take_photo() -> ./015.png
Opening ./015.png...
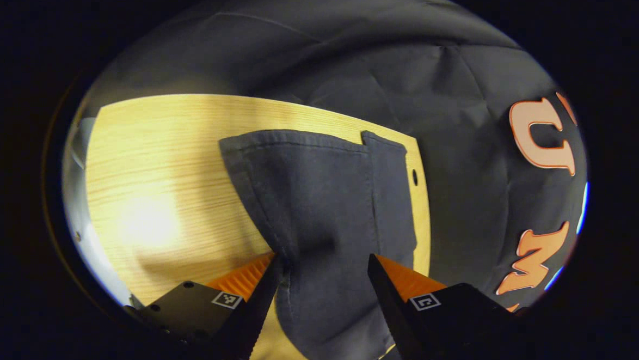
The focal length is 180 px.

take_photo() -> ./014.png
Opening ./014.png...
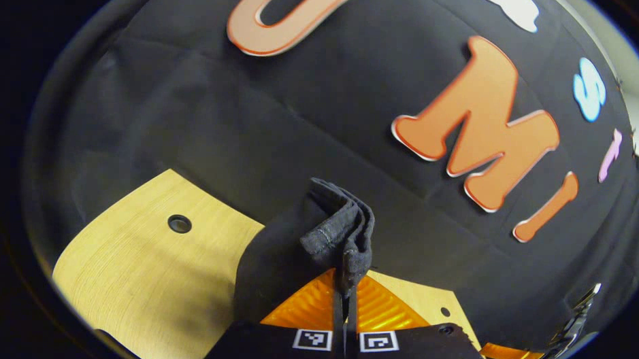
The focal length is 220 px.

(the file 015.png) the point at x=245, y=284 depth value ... 8.3 cm
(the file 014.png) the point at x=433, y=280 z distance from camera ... 59.4 cm
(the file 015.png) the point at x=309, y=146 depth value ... 19.4 cm
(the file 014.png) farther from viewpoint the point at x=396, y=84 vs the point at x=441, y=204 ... The point at x=441, y=204
